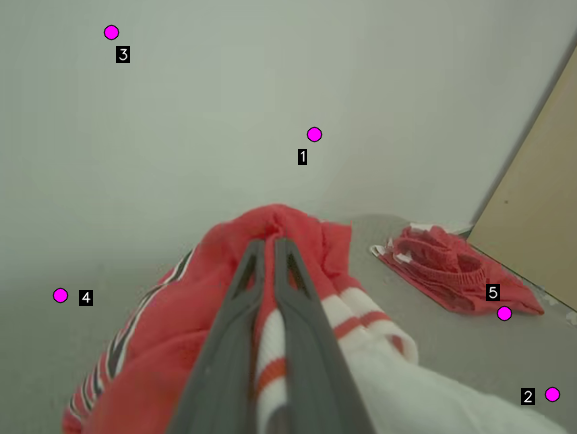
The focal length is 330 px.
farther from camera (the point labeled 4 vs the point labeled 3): point labeled 3
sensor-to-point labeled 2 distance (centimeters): 31.0
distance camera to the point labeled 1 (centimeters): 61.6
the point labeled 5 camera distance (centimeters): 40.6
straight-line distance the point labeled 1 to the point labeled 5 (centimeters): 40.5
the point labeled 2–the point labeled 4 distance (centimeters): 46.3
